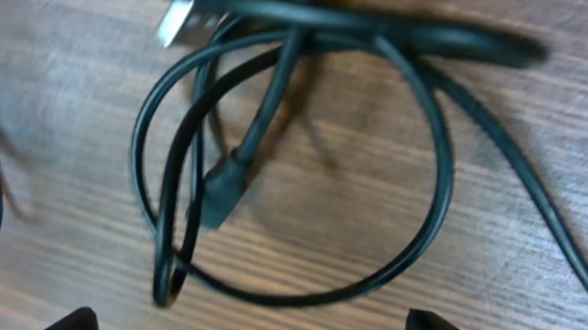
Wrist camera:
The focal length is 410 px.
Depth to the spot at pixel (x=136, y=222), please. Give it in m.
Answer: 0.145 m
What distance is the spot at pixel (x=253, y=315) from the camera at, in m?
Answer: 0.164 m
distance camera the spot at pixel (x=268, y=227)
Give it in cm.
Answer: 13.3 cm
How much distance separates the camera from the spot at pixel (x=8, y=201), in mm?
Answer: 153 mm
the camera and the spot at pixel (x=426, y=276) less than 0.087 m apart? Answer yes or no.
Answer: no
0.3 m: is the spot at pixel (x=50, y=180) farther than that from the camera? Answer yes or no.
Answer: no
